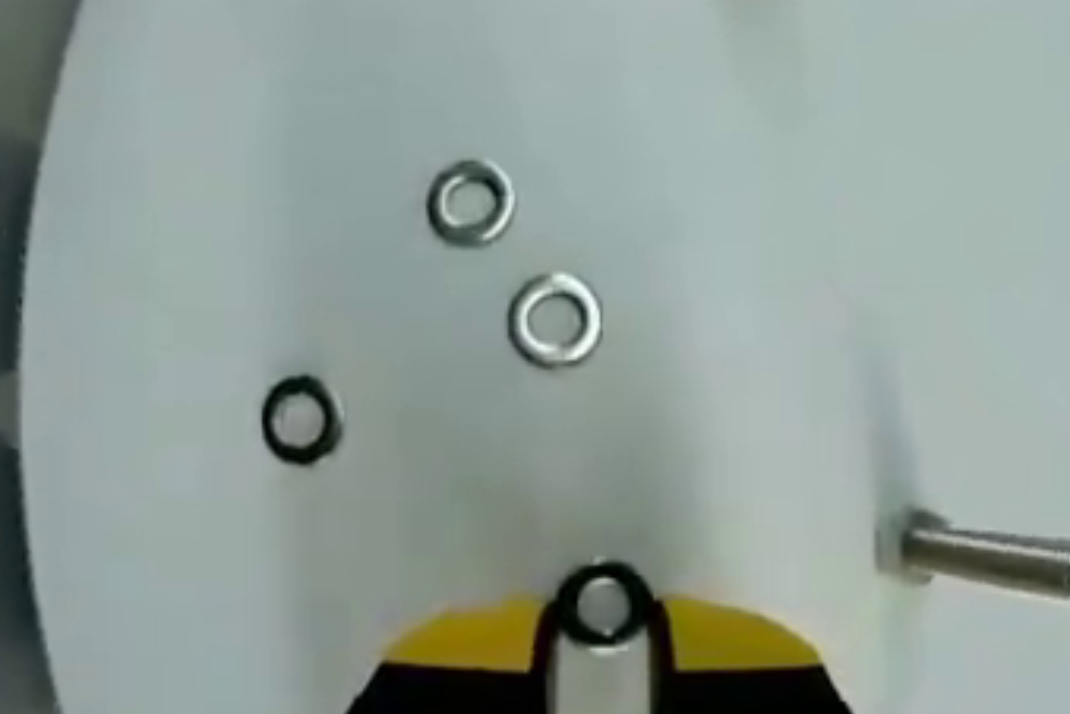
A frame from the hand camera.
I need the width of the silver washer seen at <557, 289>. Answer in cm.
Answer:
1.8 centimeters
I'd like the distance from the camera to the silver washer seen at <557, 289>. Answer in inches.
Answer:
5.4 inches
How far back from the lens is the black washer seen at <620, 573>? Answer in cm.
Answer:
12.3 centimeters
